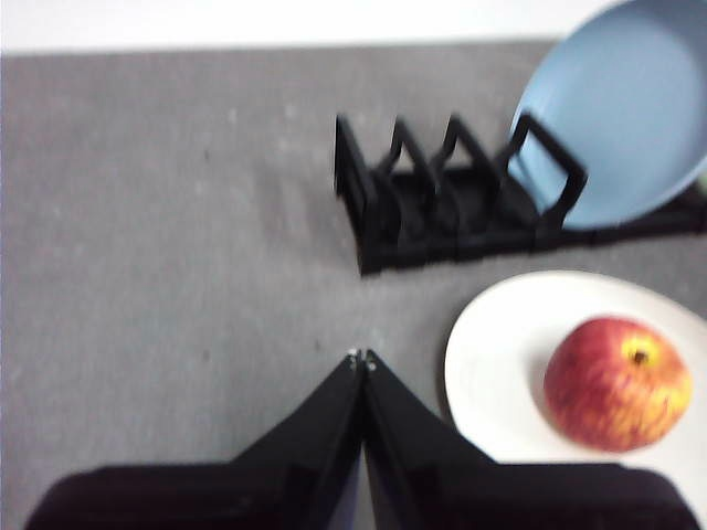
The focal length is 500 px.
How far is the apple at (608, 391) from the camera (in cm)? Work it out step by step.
Actual span ≈ 7.6 cm
Opposite edges: (566, 434), (663, 337)
Span in the image = √((663 - 566)² + (434 - 337)²) = 137 px
Depth = focal length · actual span / span in the image = 500 · 7.6 / 137 = 27.7 cm
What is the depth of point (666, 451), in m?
0.299
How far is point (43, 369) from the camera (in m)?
0.319
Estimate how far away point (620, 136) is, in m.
0.416
